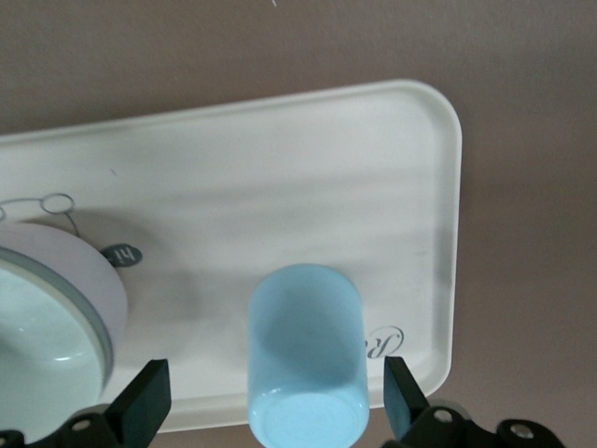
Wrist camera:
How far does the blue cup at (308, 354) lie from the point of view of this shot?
~6.5 inches
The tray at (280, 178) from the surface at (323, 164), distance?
~1.0 inches
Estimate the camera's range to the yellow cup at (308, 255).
No yellow cup in view
